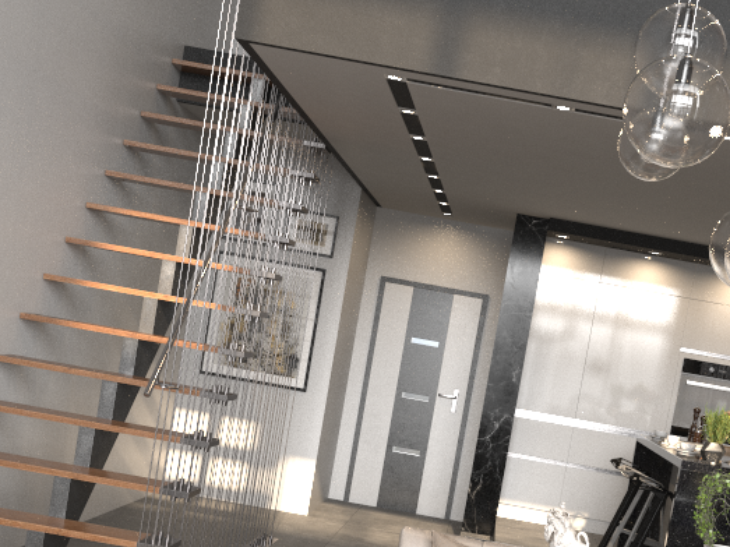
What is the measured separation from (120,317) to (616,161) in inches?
140

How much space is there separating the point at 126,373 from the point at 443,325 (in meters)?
4.83

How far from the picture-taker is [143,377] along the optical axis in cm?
651

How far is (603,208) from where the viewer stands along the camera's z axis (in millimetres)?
8332

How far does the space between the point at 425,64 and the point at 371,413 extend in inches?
240

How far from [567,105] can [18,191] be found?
281 cm

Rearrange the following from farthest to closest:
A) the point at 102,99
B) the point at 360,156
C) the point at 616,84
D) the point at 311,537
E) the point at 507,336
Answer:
the point at 507,336 → the point at 311,537 → the point at 360,156 → the point at 102,99 → the point at 616,84

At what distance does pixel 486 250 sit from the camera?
11.0 m

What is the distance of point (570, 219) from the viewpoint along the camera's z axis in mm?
9315

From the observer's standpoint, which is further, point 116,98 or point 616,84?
point 116,98

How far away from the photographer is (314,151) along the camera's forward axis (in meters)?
8.02

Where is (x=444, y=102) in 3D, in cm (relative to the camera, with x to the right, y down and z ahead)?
(37, -78, 580)

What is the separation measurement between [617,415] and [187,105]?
13.2ft

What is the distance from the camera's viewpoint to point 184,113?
9067 mm

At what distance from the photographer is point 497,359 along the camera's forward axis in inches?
374

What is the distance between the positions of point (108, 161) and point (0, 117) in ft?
5.08

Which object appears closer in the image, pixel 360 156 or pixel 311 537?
pixel 360 156

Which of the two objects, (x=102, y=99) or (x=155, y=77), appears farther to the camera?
(x=155, y=77)

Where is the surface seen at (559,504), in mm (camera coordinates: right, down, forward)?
(1567, 1864, 9699)

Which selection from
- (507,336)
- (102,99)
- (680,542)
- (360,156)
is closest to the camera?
(680,542)

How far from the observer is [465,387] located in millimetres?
10893

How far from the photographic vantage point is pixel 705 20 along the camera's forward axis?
287 centimetres

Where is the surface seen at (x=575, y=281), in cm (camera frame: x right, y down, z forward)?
(169, 6, 981)
